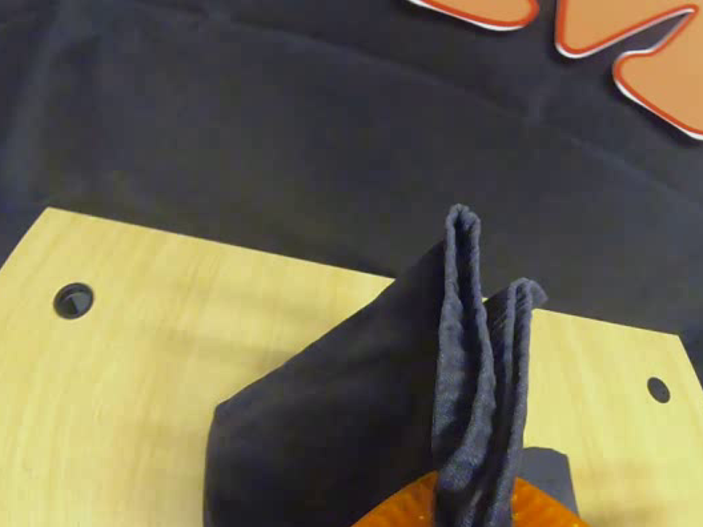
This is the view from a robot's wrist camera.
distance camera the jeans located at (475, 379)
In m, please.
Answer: 0.128 m
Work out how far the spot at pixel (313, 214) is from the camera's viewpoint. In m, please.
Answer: 0.528 m
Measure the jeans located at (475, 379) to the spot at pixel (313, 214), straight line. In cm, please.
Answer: 42.4 cm
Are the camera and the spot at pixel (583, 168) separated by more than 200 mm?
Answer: yes
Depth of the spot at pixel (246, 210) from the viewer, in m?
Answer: 0.529 m
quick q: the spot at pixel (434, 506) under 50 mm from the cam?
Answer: no
